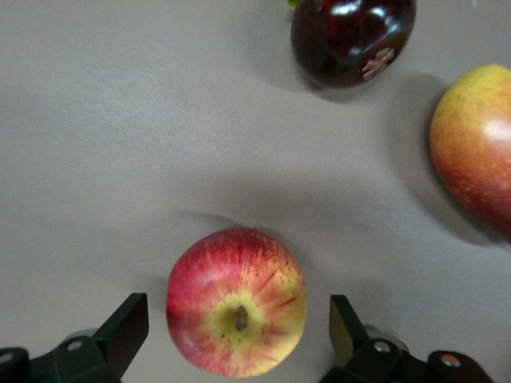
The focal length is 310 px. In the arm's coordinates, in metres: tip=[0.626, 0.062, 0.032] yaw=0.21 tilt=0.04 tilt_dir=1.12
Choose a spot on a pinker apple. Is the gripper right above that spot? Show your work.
Pinker apple: at (236, 298)
Going straight down, the gripper lands at: (238, 311)
Error right in the picture ~ 0.000 m
Error up in the picture ~ 0.016 m
Picture right, in the arm's axes = (cos(yaw), sin(yaw)) = (cos(0.21), sin(0.21)) = (0.978, 0.208)
Picture up, in the arm's axes = (-sin(yaw), cos(yaw)) = (-0.208, 0.978)
Move = error right * picture right + error up * picture up = 0.000 * (0.978, 0.208) + 0.016 * (-0.208, 0.978) = (-0.003, 0.016) m
New position = tip + move = (0.626, 0.062) + (-0.003, 0.016) = (0.623, 0.078) m
Length of the move = sqrt((-0.003)**2 + 0.016**2) = 0.016 m
Lined up (within 0.02 m)? 0.016 < 0.02, so yes
